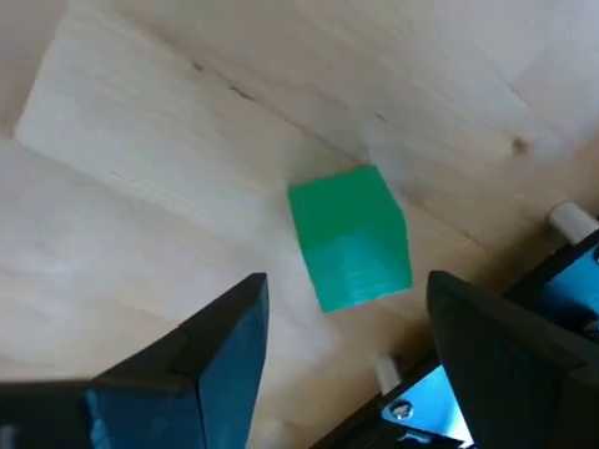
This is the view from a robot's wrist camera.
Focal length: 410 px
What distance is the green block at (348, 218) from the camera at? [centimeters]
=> 12.2 centimeters
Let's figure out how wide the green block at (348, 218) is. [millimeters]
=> 31 millimeters
